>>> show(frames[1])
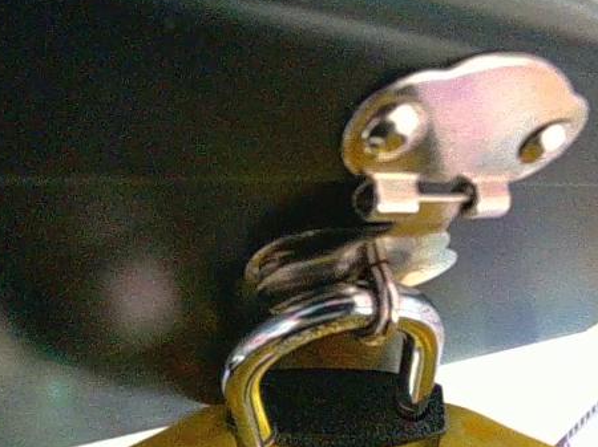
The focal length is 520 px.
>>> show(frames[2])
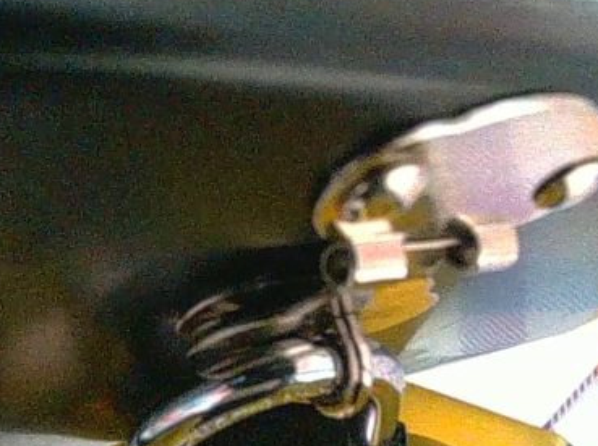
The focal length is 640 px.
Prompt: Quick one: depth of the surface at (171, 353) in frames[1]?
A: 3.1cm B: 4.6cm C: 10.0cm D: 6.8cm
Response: D

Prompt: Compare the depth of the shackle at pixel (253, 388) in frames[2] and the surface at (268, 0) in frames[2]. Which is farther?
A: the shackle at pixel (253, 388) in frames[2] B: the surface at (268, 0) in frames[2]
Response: A

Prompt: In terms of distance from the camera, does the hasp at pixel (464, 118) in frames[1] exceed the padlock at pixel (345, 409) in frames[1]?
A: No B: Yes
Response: A

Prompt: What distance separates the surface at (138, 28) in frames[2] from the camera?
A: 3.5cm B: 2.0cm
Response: A

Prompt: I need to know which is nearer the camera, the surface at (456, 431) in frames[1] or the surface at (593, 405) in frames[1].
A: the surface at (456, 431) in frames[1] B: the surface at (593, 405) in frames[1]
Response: A

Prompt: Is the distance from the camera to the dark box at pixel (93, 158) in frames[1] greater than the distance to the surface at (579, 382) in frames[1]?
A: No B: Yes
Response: A

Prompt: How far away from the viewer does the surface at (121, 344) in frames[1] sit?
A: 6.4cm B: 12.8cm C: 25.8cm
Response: A

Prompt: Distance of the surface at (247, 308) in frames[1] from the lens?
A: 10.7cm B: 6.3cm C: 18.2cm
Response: B

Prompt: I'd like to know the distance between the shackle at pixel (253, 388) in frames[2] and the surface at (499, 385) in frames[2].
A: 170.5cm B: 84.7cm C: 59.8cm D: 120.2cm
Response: C

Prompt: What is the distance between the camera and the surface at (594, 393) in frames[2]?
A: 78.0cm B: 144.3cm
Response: A

